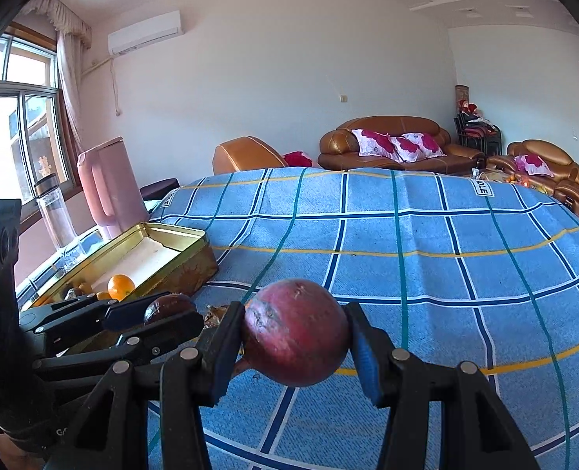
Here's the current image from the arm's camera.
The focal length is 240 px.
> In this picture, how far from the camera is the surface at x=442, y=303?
18 cm.
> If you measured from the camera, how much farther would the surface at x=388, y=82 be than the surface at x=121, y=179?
214 cm.
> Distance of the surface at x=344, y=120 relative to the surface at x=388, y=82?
95 cm.
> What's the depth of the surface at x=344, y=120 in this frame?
265 cm.
